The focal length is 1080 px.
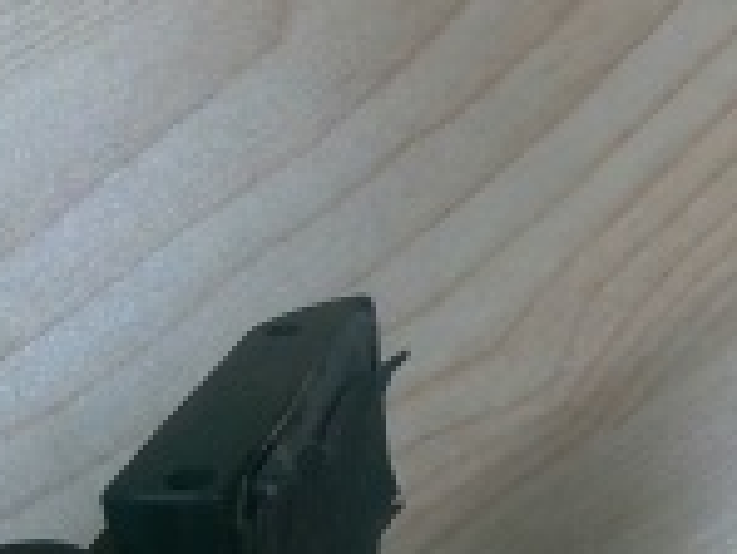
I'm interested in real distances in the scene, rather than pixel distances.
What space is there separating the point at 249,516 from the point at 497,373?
78mm

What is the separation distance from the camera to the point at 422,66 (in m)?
0.162

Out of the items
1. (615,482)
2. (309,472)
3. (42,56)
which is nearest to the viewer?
(309,472)

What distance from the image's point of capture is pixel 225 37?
165 millimetres

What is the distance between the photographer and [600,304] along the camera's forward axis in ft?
0.494

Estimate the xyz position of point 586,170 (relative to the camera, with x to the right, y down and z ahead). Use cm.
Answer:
(3.2, -1.6, 15.6)

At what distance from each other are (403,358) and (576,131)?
0.138ft

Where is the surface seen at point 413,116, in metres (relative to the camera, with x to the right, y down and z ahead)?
(0.007, -0.023, 0.160)

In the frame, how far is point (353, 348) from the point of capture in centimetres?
9.9

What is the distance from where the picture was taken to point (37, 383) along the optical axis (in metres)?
0.154

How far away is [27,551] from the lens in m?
0.081

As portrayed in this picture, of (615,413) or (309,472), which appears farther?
(615,413)

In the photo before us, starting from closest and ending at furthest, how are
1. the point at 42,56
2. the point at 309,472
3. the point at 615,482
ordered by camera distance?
the point at 309,472, the point at 615,482, the point at 42,56

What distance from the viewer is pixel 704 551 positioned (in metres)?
0.140

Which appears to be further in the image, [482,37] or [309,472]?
[482,37]

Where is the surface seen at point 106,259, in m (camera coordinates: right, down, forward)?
(-0.034, -0.002, 0.158)

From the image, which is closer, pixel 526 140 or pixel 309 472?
pixel 309 472

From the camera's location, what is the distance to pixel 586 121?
0.518ft

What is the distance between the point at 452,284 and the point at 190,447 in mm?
77

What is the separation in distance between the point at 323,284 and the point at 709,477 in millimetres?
60

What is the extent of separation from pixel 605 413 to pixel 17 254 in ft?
0.267

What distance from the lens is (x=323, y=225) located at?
157 mm

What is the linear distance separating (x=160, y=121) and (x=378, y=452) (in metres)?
0.076
